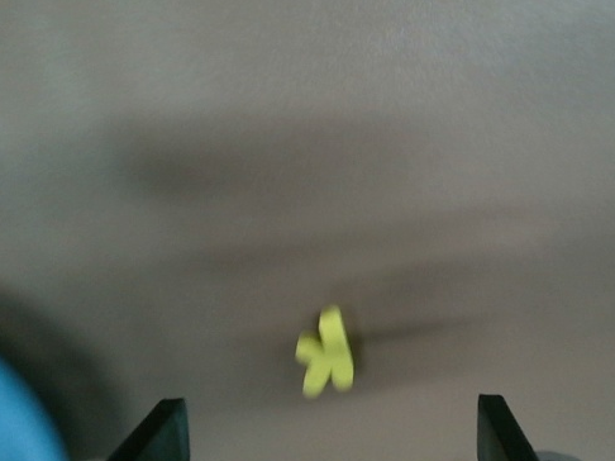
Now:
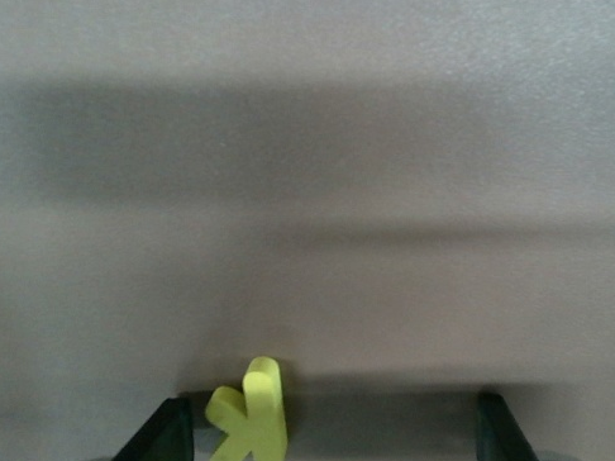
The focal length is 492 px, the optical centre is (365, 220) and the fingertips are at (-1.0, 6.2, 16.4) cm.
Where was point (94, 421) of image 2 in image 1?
[216, 367]
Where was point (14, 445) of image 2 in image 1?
[162, 392]
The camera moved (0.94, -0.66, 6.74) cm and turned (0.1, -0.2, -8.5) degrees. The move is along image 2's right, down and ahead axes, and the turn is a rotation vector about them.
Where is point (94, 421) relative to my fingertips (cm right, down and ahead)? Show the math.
Same point in image 1: (216, 367)
Lens distortion: small
With the camera's turn undone = (216, 367) rotated by (-0.1, 0.2, 8.5) degrees = (198, 344)
Parallax in x = 198 - 94 = 104 px
Pixels from centre = 198 - 365 = -167 px
Depth = (focal length · move right - pixels from centre · move ahead) / parallax = (492 · 0.94 - (-167) · 6.74) / 104 = (462.48 - (-1125.58)) / 104 = 1588.06 / 104 = 15.3 cm
Right of the camera = (x - centre x) · depth / focal length = (94 - 365) · 15.3 / 492 = -8.4 cm
Down from the camera = (y - centre y) · depth / focal length = (421 - 220) · 15.3 / 492 = 6.3 cm
Offset = (right, down, depth) - fingertips = (-8.4, 6.3, 15.3) - (-1.0, 6.2, 16.4) = (-7.4, 0.1, -1.1) cm
Between the fingers? no
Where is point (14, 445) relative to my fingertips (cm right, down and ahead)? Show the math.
Same point in image 1: (162, 392)
Lens distortion: small
With the camera's turn undone = (162, 392) rotated by (-0.1, 0.2, 8.5) degrees = (141, 361)
Parallax in x = 141 - 14 = 127 px
Pixels from centre = 141 - 365 = -224 px
Depth = (focal length · move right - pixels from centre · move ahead) / parallax = (492 · 0.94 - (-224) · 6.74) / 127 = (462.48 - (-1509.76)) / 127 = 1972.24 / 127 = 15.5 cm
Right of the camera = (x - centre x) · depth / focal length = (14 - 365) · 15.5 / 492 = -11.1 cm
Down from the camera = (y - centre y) · depth / focal length = (445 - 220) · 15.5 / 492 = 7.1 cm
Offset = (right, down, depth) - fingertips = (-11.1, 7.1, 15.5) - (-1.0, 6.2, 16.4) = (-10.1, 0.9, -0.9) cm
Between the fingers? no
